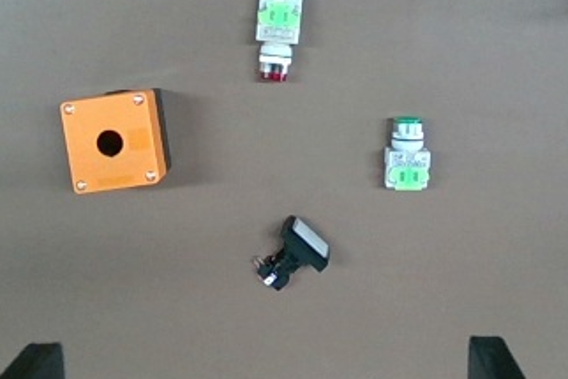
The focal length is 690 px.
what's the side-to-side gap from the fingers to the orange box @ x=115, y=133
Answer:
Left: 15.4 cm
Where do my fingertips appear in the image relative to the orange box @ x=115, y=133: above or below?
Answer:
Below
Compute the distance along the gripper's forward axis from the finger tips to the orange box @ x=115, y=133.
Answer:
~39.8 cm
